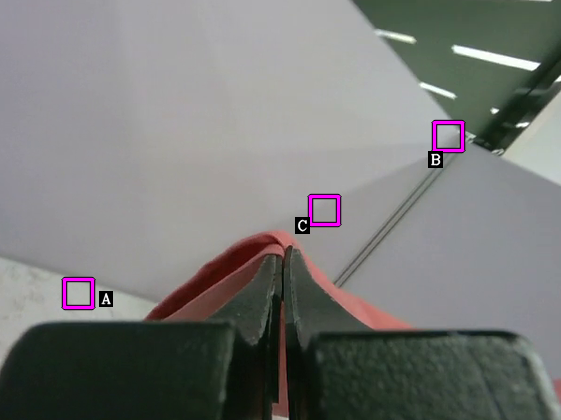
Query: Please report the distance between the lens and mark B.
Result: I'd say 112.9 centimeters.
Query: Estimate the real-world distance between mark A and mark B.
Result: That's roughly 112.7 centimeters.
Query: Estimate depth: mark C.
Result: I'd say 110.4 centimeters.
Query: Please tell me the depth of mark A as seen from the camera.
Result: It's roughly 89.2 centimeters from the lens.
